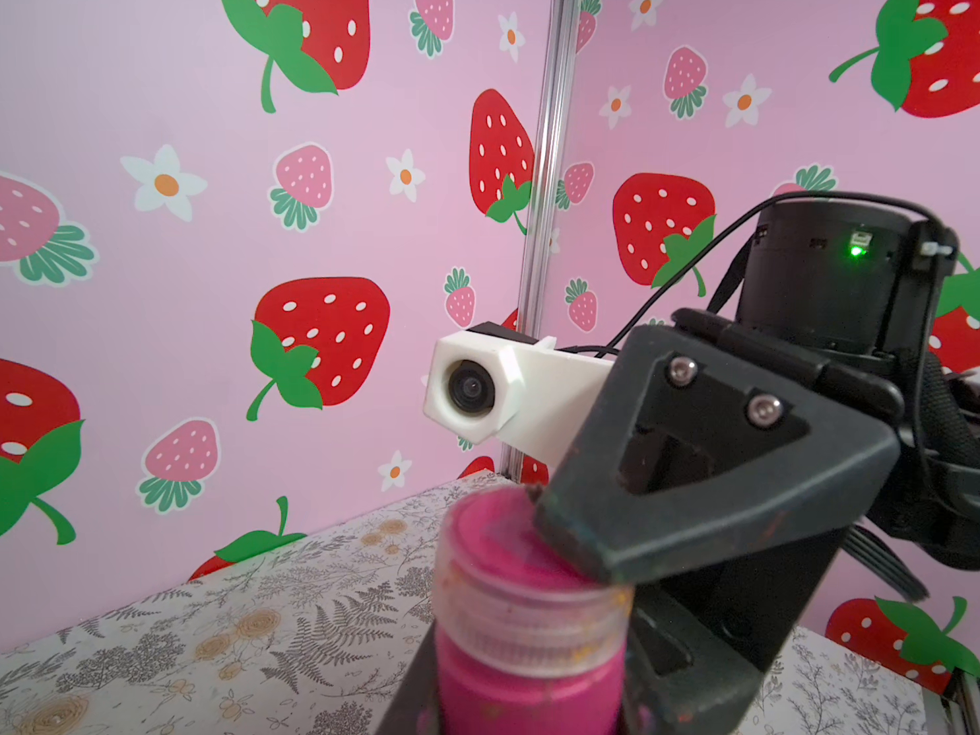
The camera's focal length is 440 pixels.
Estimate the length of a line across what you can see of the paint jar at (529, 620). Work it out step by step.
Physical size: about 3.1 cm
Opposite edges: (436, 620), (627, 620)
Size in the image = 627 - 436 = 191 px
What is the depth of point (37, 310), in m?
0.392
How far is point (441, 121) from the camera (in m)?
0.655
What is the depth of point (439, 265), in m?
0.720
